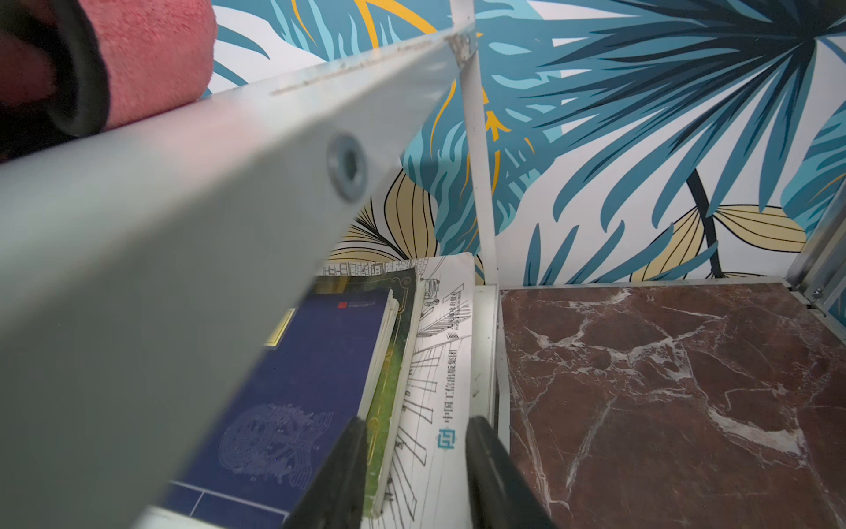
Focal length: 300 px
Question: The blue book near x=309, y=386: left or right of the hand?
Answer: left

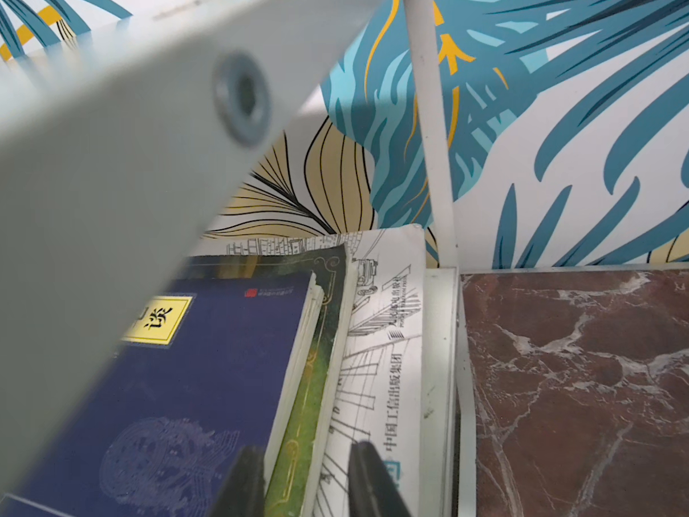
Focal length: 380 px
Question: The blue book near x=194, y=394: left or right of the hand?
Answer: left

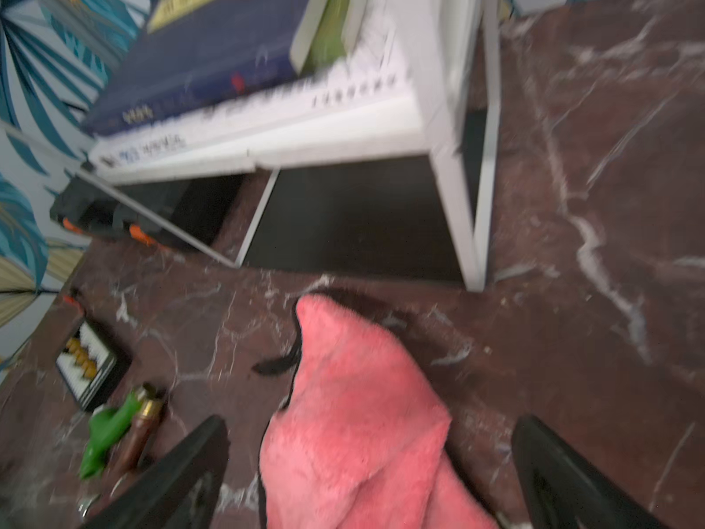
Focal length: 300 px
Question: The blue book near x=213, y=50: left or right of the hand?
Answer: left

